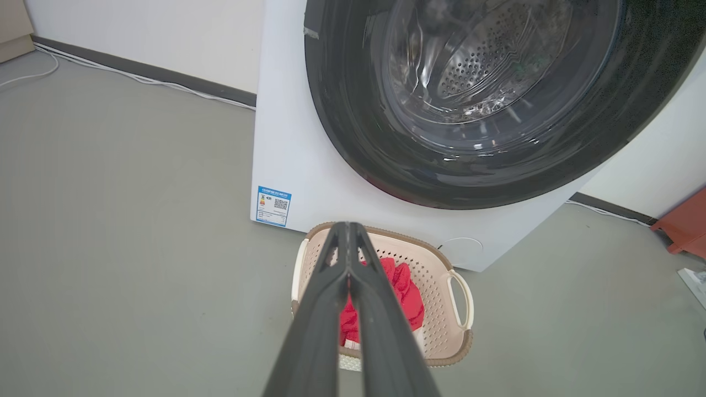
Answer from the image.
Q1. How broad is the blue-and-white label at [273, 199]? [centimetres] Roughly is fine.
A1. Roughly 6 cm.

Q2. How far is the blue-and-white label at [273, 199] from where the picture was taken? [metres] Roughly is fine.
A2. I'd estimate 0.55 m.

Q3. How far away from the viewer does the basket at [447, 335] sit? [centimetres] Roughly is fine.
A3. 46 cm from the camera.

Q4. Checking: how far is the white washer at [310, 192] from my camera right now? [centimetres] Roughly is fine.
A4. Around 53 cm.

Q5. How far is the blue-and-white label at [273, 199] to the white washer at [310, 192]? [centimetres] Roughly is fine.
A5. Estimated: 8 cm.

